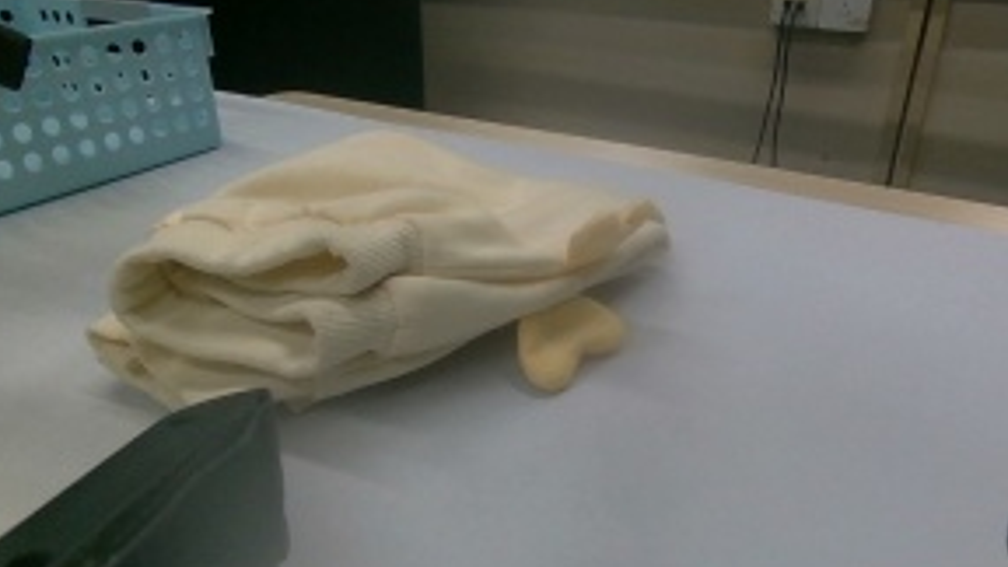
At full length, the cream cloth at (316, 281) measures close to 19 cm.
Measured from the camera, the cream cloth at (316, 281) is 23 cm away.
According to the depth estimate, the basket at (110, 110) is 43 cm from the camera.
